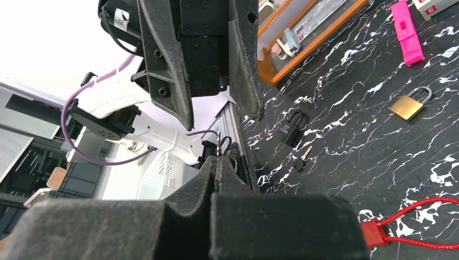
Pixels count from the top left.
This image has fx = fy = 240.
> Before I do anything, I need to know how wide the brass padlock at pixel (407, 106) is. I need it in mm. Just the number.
32
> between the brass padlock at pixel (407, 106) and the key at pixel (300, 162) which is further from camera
key
